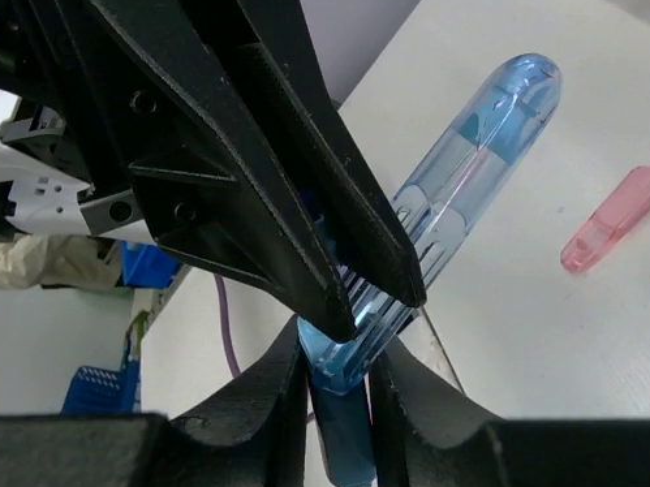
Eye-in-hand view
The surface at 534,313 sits 37.4 centimetres from the camera.
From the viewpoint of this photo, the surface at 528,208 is 40.6 centimetres away.
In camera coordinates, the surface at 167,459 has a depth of 3.4 centimetres.
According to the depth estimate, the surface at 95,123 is 13.8 centimetres from the camera.
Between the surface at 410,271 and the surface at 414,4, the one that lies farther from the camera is the surface at 414,4.
